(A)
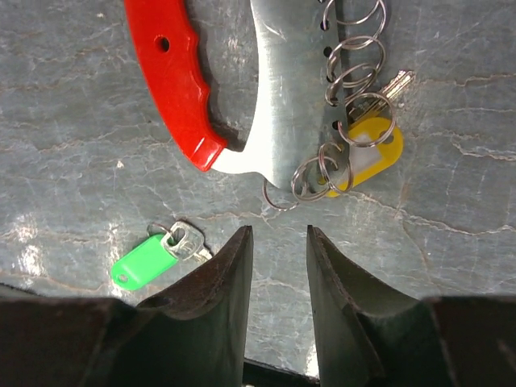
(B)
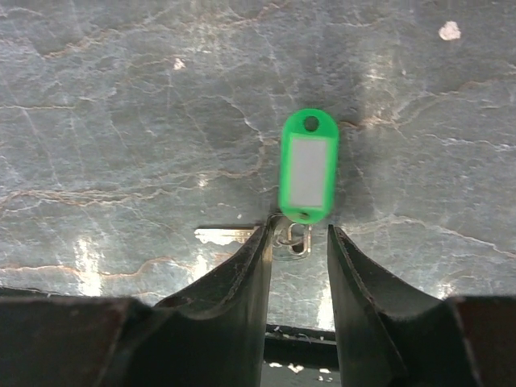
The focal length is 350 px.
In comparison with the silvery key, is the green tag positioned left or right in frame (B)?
right
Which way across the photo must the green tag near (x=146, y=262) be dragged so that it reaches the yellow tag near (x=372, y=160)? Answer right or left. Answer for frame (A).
right
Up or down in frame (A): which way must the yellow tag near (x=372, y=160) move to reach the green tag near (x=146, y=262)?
down
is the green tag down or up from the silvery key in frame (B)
up
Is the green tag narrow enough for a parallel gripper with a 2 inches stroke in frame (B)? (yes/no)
yes
